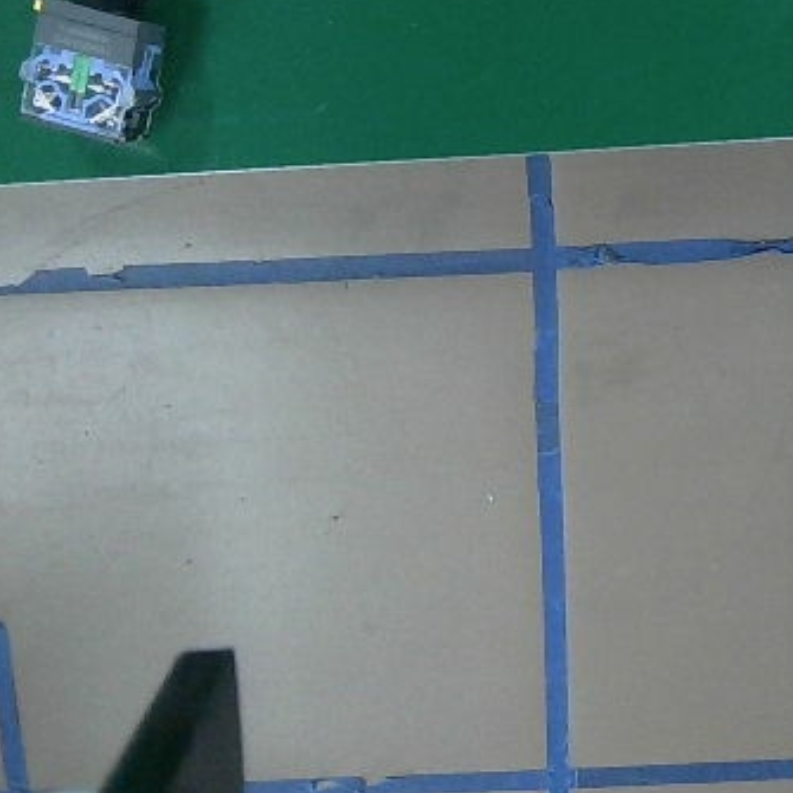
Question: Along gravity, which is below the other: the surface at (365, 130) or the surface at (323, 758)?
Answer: The surface at (323, 758).

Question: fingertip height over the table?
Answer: 30.2 cm.

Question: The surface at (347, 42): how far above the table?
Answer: 7.0 cm.

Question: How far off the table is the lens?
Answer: 45.0 cm.

